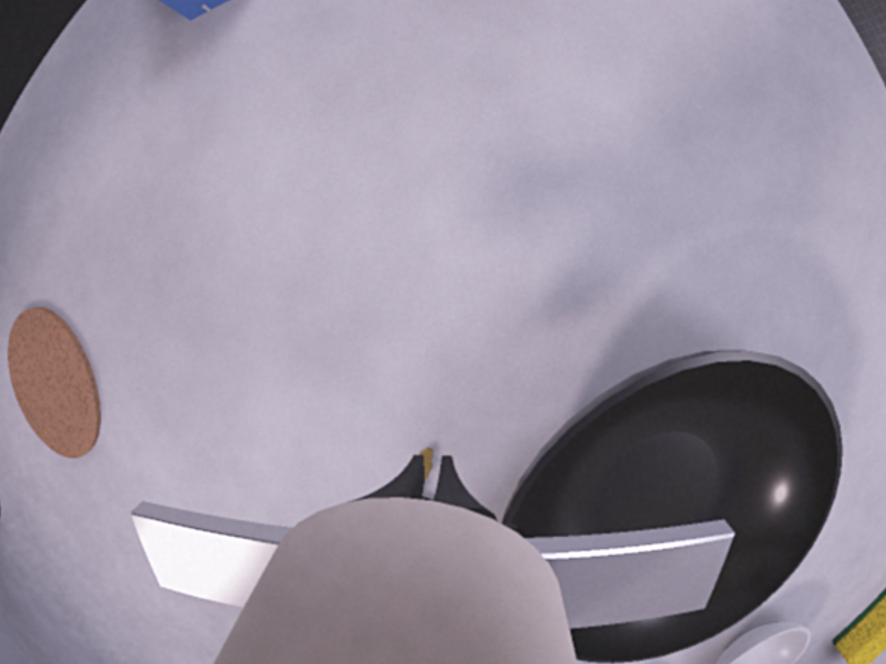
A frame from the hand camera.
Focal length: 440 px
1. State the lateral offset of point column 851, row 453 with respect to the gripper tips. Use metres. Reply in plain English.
The lateral offset of point column 851, row 453 from the gripper fingertips is 0.227 metres right.
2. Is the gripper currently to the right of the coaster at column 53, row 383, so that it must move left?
yes
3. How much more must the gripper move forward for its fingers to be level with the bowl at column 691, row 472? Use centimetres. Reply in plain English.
Along the gripper's pointing direction, the bowl at column 691, row 472 lies ahead of the fingertips by 4.2 centimetres.
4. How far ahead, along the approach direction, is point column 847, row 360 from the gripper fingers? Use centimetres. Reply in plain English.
Moving straight along its axis, the tool tip reaches the level of point column 847, row 360 after 4.6 centimetres.
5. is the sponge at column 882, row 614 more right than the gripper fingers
yes
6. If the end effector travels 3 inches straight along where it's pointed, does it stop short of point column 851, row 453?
no
